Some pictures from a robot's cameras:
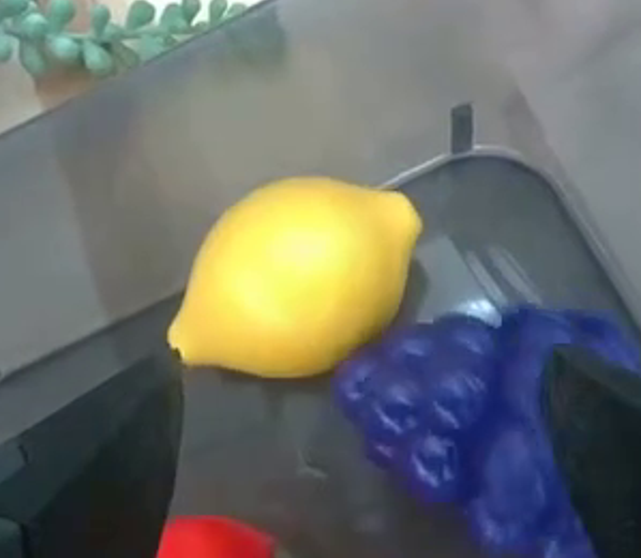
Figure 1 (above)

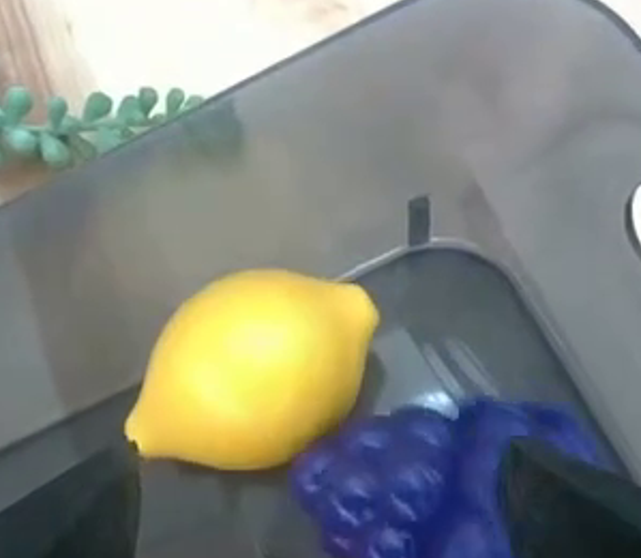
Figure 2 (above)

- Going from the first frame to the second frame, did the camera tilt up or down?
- Up
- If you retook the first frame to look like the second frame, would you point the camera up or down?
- Up
